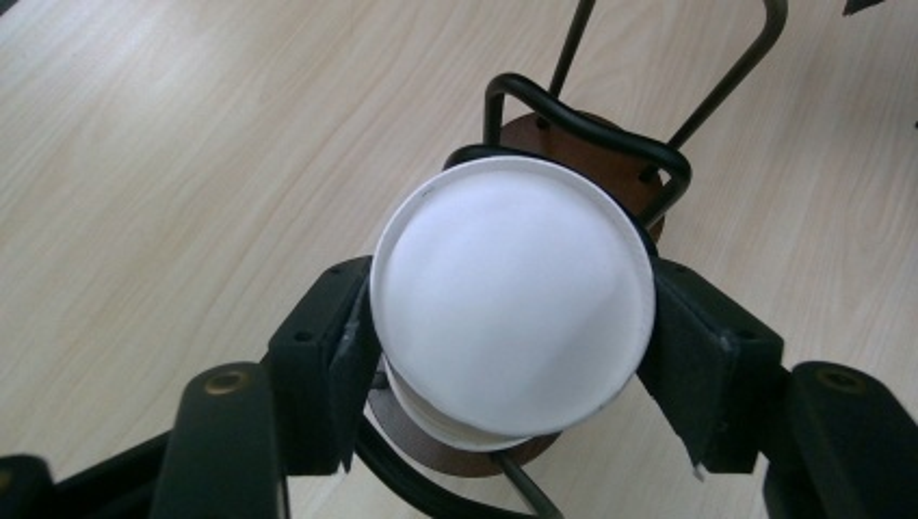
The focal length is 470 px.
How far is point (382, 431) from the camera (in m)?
0.23
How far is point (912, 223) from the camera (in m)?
0.27
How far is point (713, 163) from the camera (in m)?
0.27
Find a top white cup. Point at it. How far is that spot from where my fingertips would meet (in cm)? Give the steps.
Where the fingertips would meet: at (499, 291), depth ≈ 11.4 cm
Top white cup: at (512, 290), depth ≈ 8.4 cm
Forward = object depth - fingertip depth = 8.4 - 11.4 = -3.0 cm
Right of the fingertips ≈ 0.0 cm
Down from the fingertips ≈ -0.2 cm
Total distance = sqrt(forward^2 + right^2 + down^2) = sqrt((-3.0)^2 + 0.0^2 + (-0.2)^2) = 3.0 cm
